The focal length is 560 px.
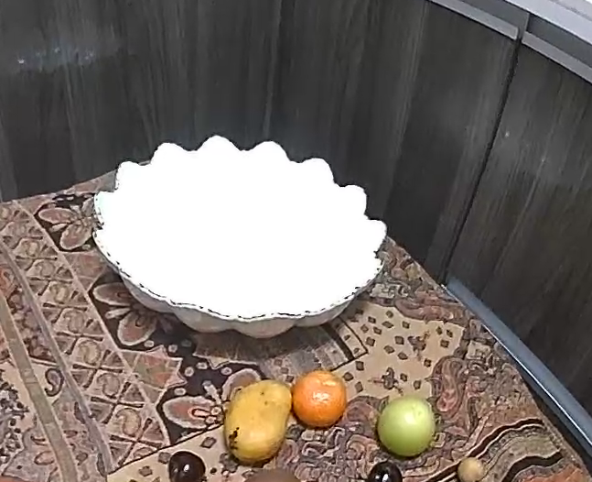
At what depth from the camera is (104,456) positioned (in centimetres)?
38.5

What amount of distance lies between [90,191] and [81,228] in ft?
0.237

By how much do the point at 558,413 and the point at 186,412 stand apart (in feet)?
1.456

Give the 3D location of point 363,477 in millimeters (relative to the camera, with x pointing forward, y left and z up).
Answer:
(416, -60, -180)

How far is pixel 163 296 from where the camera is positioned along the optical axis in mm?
451

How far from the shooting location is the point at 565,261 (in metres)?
0.566

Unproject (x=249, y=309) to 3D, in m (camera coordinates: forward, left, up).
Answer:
(0.525, 0.044, -0.064)

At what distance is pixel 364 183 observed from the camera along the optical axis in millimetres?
782

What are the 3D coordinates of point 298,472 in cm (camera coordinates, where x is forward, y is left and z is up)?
(40.9, -0.8, -17.4)

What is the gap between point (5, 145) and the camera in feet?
2.107

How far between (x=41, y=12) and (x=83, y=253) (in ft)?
0.981

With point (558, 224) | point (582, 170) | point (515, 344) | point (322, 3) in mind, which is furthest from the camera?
point (322, 3)

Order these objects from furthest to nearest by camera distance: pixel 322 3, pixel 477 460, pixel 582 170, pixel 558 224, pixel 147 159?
pixel 147 159 > pixel 322 3 > pixel 558 224 > pixel 582 170 > pixel 477 460

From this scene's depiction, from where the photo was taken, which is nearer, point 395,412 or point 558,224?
point 395,412

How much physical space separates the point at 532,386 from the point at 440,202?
0.797ft

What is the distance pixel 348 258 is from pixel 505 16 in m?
0.307

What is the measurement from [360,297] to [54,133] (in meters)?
0.436

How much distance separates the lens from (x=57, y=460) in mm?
372

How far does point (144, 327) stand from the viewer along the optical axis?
49.6cm

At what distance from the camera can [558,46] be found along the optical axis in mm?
495

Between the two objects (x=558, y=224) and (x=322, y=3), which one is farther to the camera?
(x=322, y=3)

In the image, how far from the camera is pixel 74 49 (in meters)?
0.637

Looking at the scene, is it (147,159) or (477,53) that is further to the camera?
(147,159)
